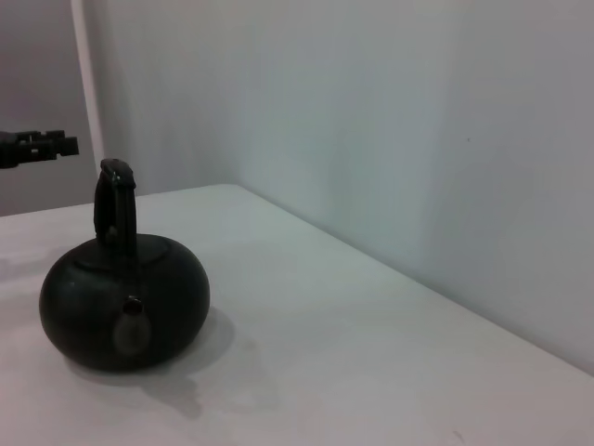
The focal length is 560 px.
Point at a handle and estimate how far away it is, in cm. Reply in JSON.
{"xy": [114, 192], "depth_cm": 40.5}
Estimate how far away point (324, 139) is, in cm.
66.7
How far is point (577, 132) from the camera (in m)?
0.418
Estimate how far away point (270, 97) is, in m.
0.738
